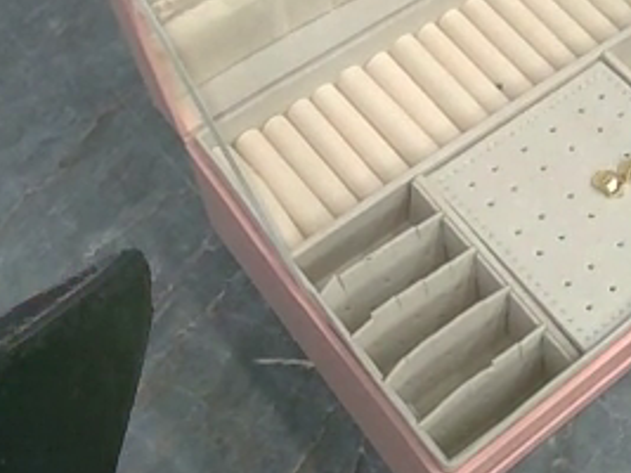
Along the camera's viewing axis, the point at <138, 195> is 0.46 meters out.
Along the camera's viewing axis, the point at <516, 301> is 0.35 meters out.
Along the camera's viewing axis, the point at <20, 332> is 0.11 meters out.
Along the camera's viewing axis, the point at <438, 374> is 0.35 meters out.
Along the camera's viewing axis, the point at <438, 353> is 0.35 meters out.
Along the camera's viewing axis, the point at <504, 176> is 0.37 meters out.
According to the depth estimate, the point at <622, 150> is 0.38 meters from the camera.
